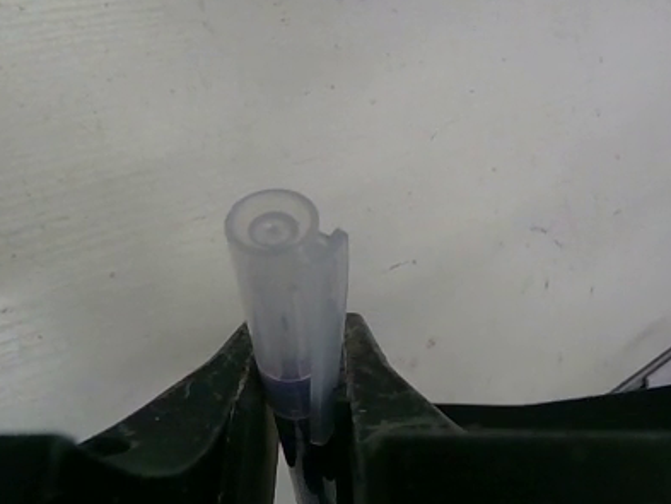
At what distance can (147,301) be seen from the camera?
258 mm

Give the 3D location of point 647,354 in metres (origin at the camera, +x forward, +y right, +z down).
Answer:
(0.506, 0.237, 0.077)

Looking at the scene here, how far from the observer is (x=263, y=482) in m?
0.111

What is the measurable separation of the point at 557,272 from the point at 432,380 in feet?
0.378

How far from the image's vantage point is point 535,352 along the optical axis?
41.6cm

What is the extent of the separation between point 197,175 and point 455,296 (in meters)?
0.165

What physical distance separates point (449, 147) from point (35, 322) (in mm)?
212

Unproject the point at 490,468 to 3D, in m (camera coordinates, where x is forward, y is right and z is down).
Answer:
(0.033, 0.008, 0.011)

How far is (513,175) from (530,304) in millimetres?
82

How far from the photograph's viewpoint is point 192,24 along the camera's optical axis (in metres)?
0.251

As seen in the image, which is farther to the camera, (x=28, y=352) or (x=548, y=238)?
(x=548, y=238)

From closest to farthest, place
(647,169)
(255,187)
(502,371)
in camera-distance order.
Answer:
(255,187)
(502,371)
(647,169)

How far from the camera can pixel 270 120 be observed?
0.912 ft

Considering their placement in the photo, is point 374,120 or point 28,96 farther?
point 374,120

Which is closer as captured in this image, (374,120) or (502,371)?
(374,120)

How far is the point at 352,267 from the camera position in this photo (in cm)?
31.7

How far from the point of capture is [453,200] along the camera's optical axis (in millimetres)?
352

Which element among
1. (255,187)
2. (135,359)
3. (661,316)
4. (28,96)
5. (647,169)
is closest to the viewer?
(28,96)

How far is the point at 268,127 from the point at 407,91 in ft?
0.260

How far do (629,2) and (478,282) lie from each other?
8.24 inches

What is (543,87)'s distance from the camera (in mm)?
382

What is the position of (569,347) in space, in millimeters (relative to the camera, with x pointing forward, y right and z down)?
(440, 154, 63)

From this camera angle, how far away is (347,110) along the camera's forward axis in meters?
0.301
